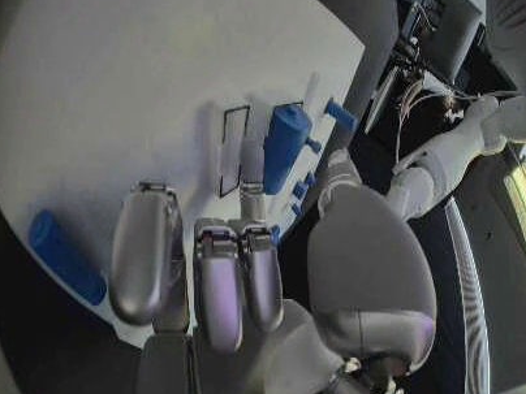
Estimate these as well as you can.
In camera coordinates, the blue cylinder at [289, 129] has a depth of 11 centimetres.
